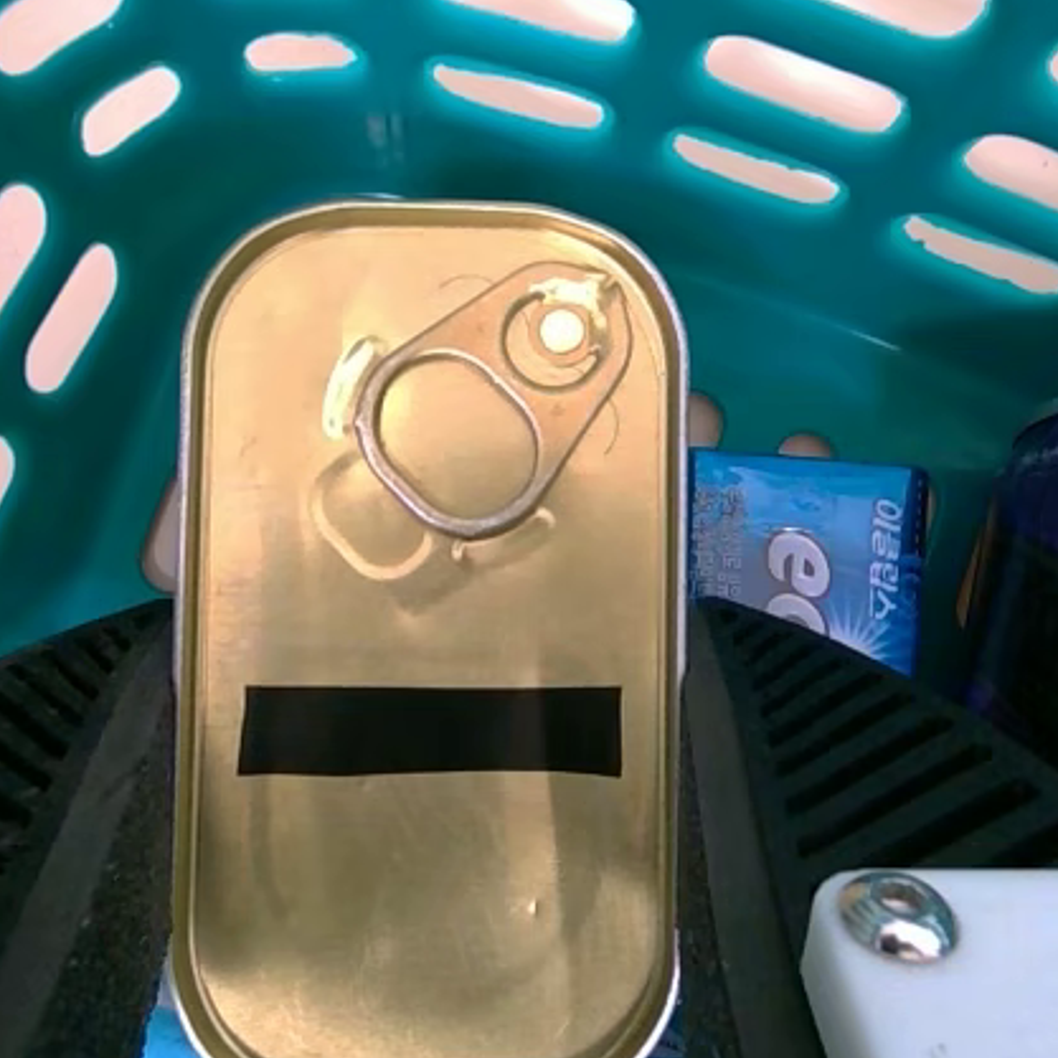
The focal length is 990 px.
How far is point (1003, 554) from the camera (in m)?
0.131
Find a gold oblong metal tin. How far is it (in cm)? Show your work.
Pixel: (430, 927)
Endpoints: (177, 656), (682, 665)
Span in pixels = √((682 − 177)² + (665 − 656)²) = 505 px
Physical span ≈ 5.8 cm
Depth = focal length × physical span ÷ span in pixels = 990 × 5.8 ÷ 505 = 11.4 cm
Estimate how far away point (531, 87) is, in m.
0.130
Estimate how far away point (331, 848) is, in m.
0.112
